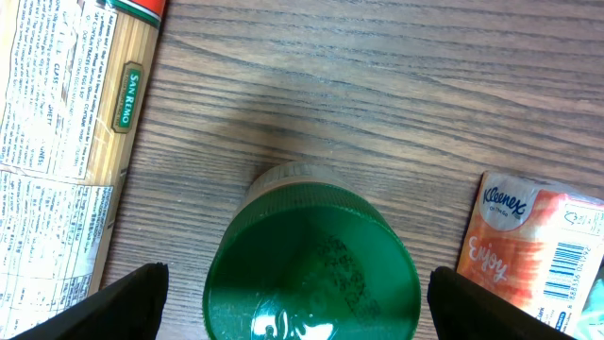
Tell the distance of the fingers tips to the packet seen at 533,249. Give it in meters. 0.106 meters.
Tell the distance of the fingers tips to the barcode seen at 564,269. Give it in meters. 0.114 meters.
